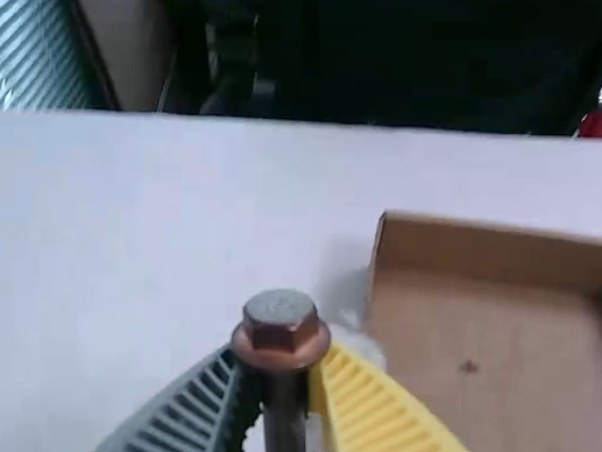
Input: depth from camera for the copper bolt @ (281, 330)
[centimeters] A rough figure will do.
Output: Around 11 centimeters
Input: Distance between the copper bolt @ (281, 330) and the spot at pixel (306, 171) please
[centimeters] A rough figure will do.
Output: Around 32 centimeters
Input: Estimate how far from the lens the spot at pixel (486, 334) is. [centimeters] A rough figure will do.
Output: Around 31 centimeters
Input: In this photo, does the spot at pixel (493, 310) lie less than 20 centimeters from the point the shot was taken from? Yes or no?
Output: No
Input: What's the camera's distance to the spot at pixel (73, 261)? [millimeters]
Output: Around 346 millimeters
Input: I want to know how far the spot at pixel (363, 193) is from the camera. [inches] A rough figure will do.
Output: Around 16 inches
